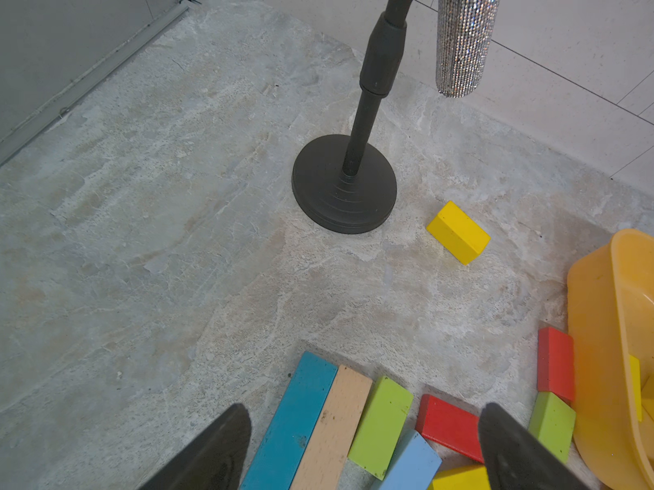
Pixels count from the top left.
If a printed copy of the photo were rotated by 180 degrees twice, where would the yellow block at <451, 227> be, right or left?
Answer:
right
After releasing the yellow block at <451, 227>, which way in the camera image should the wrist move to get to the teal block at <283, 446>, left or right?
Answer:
left
